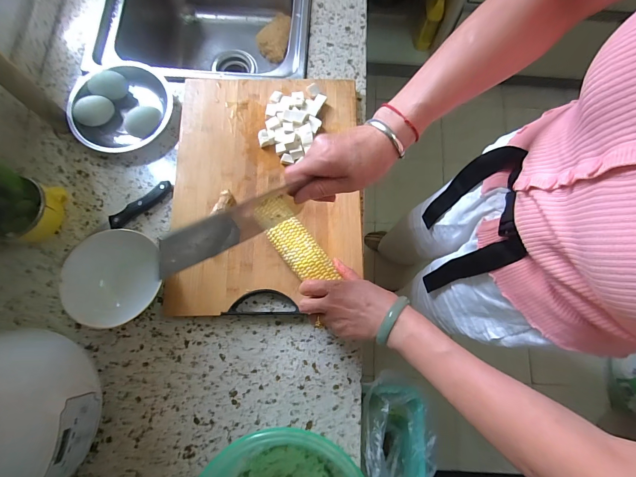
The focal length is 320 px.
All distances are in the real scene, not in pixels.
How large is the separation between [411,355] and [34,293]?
54.8 centimetres

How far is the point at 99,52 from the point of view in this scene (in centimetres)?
58.3

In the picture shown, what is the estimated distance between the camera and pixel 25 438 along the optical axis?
312 mm

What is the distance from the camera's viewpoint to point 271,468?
0.44 meters

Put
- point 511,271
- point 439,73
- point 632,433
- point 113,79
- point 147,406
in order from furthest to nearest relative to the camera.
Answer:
point 632,433 > point 113,79 > point 147,406 > point 511,271 > point 439,73

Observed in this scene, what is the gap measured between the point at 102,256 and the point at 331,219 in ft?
1.08

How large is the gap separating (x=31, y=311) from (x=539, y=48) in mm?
727

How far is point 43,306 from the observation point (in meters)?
0.48

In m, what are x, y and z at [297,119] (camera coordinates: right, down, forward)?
(-0.033, -0.191, 0.517)

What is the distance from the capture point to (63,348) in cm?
41.4

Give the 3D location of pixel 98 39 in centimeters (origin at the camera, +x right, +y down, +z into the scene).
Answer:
(-40.6, -36.8, 59.4)

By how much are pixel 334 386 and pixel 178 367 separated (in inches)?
9.00

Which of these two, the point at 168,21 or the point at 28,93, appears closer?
the point at 28,93

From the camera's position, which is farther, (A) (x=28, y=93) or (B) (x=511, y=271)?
(A) (x=28, y=93)

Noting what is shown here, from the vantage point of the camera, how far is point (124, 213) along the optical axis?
502 mm

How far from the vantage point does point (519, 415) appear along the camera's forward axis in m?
0.29

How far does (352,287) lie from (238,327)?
19.7cm

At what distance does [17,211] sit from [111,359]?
10.06 inches

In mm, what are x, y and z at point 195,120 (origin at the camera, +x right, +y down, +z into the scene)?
(-204, -197, 535)

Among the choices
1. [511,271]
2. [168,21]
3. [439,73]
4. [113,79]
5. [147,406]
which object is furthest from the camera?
[168,21]

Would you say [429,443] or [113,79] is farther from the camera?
[113,79]

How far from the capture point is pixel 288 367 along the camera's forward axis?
0.47 metres

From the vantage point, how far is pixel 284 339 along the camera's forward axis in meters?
0.48
